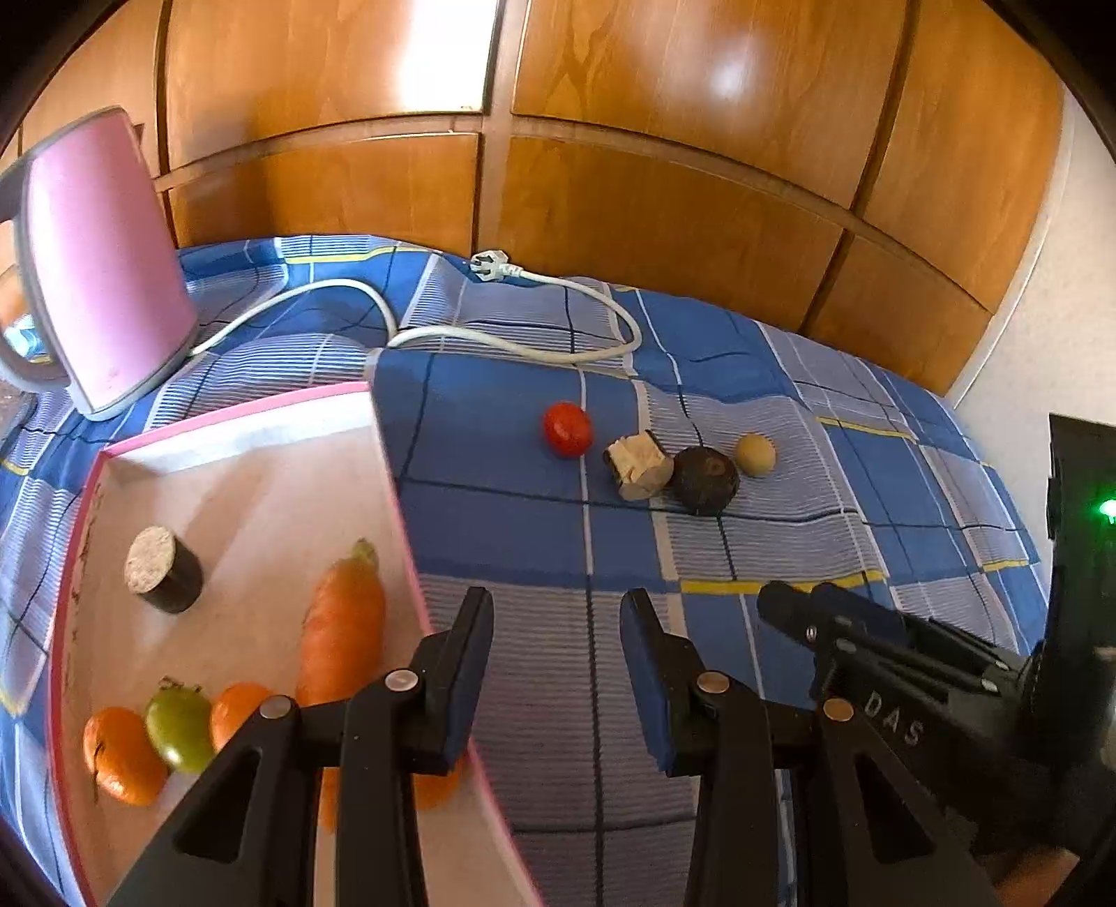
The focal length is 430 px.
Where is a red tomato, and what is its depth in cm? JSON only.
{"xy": [567, 426], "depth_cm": 22.7}
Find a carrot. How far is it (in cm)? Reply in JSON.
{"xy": [342, 628], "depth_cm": 12.8}
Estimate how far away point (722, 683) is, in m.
0.074
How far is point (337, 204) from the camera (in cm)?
30.7
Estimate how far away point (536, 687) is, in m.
0.154
